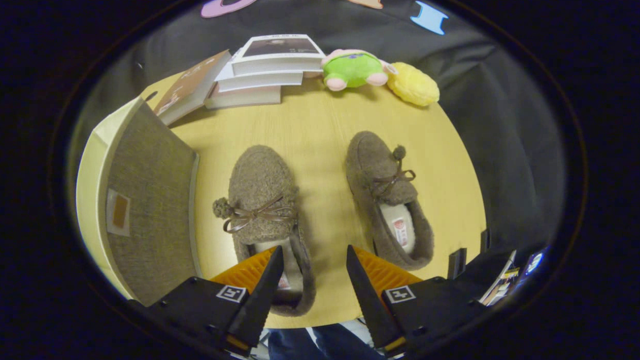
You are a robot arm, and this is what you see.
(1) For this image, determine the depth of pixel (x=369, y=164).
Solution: 21.6 centimetres
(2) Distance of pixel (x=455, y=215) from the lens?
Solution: 27.4 centimetres
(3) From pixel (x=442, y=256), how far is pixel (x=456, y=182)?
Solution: 20.2 centimetres
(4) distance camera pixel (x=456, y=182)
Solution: 30.9 centimetres
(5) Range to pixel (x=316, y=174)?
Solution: 26.3 centimetres
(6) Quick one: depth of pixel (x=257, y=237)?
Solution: 13.9 centimetres
